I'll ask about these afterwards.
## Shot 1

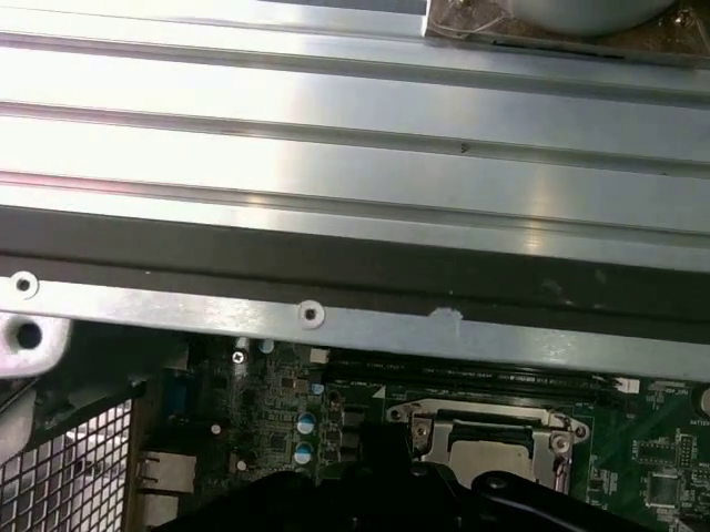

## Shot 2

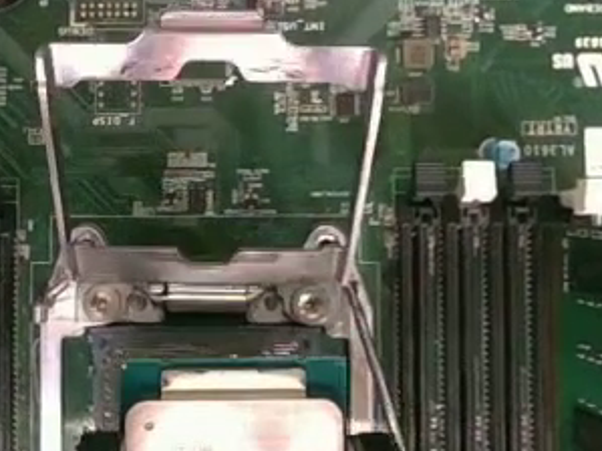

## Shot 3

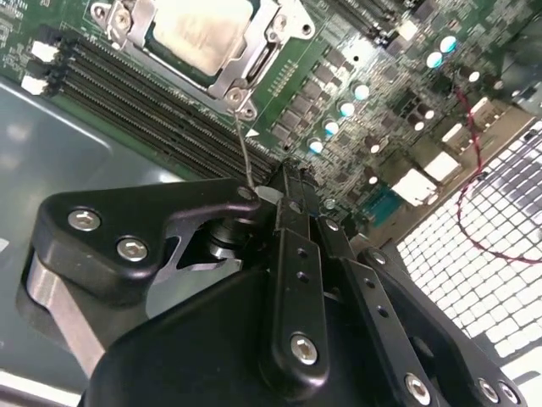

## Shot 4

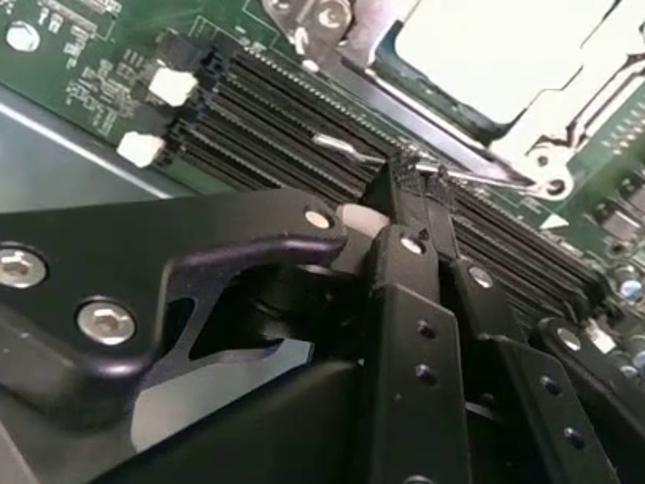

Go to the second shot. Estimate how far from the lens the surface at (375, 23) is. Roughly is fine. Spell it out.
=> Nineteen centimetres
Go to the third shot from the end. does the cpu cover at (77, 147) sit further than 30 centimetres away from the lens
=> No
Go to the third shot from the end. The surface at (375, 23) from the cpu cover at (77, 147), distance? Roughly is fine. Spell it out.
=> Eight centimetres
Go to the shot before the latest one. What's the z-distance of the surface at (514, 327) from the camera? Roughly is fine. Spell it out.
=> Thirteen centimetres
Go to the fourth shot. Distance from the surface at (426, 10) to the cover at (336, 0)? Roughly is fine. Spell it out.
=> Two centimetres
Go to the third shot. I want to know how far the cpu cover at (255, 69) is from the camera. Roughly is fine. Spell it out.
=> Nineteen centimetres
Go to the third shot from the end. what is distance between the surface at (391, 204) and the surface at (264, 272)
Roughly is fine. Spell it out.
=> Three centimetres
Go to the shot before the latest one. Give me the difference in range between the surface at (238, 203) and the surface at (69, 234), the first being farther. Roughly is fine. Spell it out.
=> Four centimetres
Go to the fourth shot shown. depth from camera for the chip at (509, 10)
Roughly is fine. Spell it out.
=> Fifteen centimetres
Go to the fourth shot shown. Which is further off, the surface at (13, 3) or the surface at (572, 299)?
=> The surface at (572, 299)
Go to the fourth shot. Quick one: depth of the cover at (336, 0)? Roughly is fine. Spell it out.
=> Fifteen centimetres
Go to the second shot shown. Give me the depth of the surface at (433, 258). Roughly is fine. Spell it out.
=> Nineteen centimetres
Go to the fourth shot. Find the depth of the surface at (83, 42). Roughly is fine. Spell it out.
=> Seventeen centimetres
